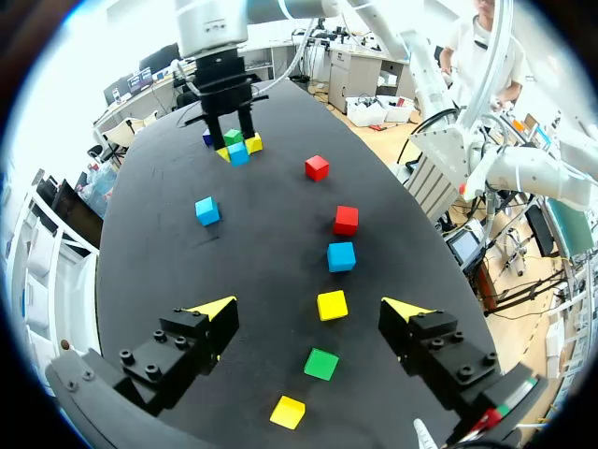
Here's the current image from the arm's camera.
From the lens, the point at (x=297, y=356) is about 20.7 cm away.
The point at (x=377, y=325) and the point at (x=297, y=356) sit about 11.0 cm from each other.
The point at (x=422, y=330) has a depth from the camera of 6.0 cm.
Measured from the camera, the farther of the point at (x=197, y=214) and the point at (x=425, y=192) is the point at (x=425, y=192).
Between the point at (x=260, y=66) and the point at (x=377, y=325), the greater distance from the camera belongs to the point at (x=260, y=66).
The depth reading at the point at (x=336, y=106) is 191.2 cm.
